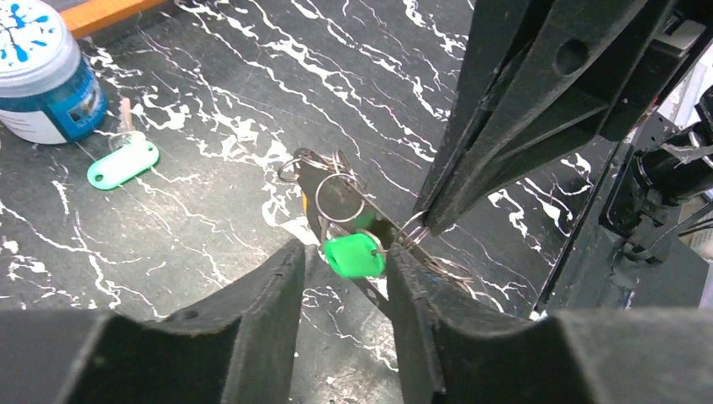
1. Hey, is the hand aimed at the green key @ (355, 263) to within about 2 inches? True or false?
True
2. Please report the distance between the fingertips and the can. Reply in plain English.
That's about 8 inches.
